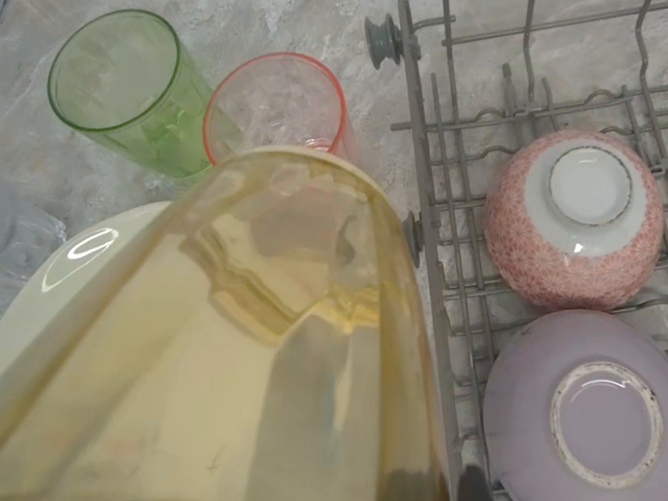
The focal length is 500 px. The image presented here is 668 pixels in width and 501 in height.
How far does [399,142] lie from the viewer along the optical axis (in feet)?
1.209

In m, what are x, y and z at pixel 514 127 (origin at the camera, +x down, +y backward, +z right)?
(-0.084, -0.343, 0.133)

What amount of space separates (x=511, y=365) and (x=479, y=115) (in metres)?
0.175

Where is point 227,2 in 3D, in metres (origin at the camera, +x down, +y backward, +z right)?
(-0.203, -0.449, -0.088)

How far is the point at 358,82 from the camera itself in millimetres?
393

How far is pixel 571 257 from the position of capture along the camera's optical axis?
260mm

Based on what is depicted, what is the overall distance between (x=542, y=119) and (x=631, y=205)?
11.3 centimetres

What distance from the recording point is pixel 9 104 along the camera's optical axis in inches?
18.62

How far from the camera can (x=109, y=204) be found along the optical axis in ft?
1.374

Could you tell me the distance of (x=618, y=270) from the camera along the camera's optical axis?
0.845ft

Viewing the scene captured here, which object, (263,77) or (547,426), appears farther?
(263,77)

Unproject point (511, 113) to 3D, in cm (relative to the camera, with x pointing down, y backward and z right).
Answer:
(-9.4, -34.4, 13.1)

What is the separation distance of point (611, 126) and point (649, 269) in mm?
103

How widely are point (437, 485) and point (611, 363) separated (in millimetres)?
181

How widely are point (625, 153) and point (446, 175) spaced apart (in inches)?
4.72

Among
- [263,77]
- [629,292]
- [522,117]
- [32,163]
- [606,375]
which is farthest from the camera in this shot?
[32,163]

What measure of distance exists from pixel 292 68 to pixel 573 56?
0.214m

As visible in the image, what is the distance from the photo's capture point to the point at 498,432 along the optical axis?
10.07 inches

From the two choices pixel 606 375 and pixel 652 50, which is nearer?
pixel 606 375

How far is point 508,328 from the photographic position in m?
0.312

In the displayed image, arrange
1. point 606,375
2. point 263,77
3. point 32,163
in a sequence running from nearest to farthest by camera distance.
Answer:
point 606,375
point 263,77
point 32,163

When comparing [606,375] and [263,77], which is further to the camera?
[263,77]

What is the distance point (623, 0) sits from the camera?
35.0cm
